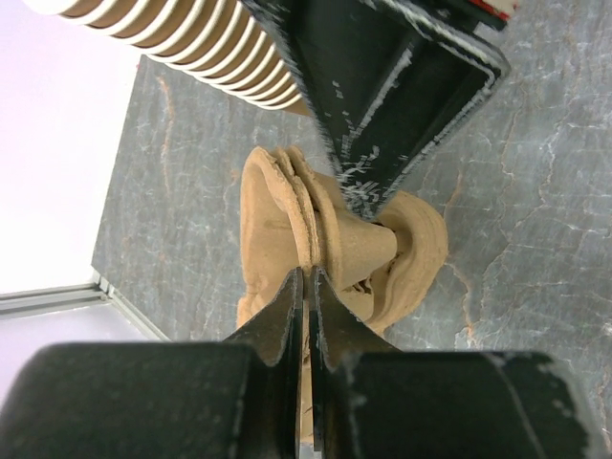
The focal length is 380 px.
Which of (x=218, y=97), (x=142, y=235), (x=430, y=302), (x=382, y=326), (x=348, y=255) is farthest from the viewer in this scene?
(x=142, y=235)

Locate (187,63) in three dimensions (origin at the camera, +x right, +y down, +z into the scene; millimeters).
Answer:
(-79, -106, 237)

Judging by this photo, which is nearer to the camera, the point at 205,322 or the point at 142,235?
the point at 205,322

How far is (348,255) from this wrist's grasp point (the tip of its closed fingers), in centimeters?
2.4

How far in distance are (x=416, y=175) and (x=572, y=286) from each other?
153 mm

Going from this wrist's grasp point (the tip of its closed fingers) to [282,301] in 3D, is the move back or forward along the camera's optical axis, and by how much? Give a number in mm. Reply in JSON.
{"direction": "back", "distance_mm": 43}

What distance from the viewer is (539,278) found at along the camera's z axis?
0.295 meters

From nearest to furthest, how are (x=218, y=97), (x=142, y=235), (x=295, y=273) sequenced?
(x=295, y=273)
(x=218, y=97)
(x=142, y=235)

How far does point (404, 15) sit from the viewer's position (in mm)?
93

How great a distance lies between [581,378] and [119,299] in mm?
644

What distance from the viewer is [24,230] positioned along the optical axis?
571mm

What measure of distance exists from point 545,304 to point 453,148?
148mm

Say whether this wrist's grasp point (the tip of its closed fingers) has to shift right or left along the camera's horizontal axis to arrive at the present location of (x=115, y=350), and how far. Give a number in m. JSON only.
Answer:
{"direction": "left", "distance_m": 0.016}

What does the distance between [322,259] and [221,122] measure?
38.4 centimetres

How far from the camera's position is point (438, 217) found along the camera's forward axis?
11.15 inches

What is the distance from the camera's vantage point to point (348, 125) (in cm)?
13.0

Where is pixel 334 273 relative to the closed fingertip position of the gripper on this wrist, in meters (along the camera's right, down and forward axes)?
(0.011, -0.002, 0.003)

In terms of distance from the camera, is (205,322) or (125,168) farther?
(125,168)

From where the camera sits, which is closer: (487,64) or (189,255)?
(487,64)

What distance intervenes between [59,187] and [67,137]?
82mm

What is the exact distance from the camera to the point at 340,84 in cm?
11.9

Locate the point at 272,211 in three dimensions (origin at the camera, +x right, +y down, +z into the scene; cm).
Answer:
(-2.0, -0.9, 18.5)

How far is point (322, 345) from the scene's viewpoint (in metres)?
0.076

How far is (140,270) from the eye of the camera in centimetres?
57.8

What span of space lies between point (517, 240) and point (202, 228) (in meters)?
0.372

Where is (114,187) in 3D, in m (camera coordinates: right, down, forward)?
(-0.327, -0.071, 0.616)

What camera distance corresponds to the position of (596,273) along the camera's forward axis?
275 millimetres
